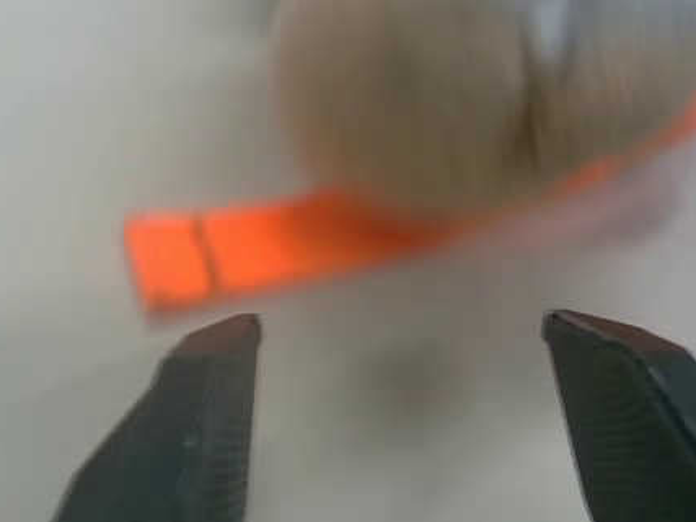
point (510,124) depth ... 9.2 centimetres
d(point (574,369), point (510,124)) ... 3.6 centimetres
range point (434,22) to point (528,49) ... 1.3 centimetres
